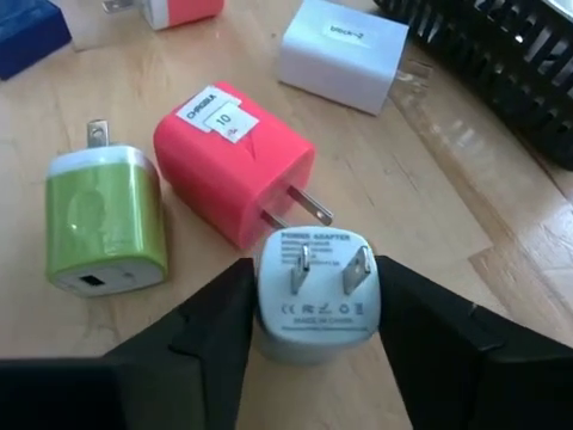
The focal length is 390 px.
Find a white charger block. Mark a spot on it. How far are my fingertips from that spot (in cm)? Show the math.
Where the fingertips would meet: at (323, 281), depth ≈ 10.9 cm
White charger block: at (340, 53), depth ≈ 15.0 cm
Forward = object depth - fingertip depth = 15.0 - 10.9 = 4.1 cm
Right of the fingertips ≈ 1.1 cm
Down from the fingertips ≈ -8.1 cm
Distance = √(forward² + right² + down²) = √(4.1² + 1.1² + (-8.1)²) = 9.1 cm
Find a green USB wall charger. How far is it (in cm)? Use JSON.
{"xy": [108, 249], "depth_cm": 9.9}
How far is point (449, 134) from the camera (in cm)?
16.7
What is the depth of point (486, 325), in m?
0.065
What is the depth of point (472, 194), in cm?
15.4
